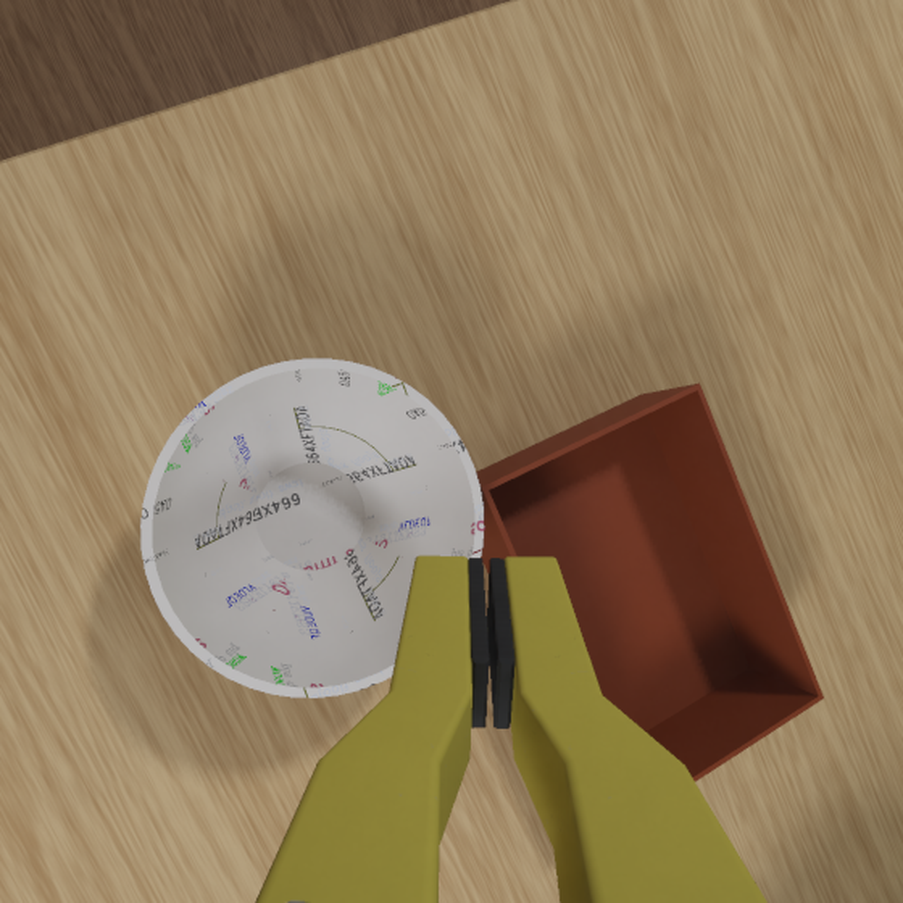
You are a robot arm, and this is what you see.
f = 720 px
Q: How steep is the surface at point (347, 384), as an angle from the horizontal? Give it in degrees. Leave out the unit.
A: 65
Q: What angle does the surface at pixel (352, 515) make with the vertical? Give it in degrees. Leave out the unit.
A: 90
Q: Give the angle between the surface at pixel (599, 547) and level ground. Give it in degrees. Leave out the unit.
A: 0
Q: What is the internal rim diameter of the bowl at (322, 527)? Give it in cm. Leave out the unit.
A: 11
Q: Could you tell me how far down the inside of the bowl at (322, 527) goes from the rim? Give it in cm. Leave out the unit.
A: 6
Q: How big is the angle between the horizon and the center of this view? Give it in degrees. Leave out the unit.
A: 75
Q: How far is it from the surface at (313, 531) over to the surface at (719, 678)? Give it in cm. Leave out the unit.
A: 21
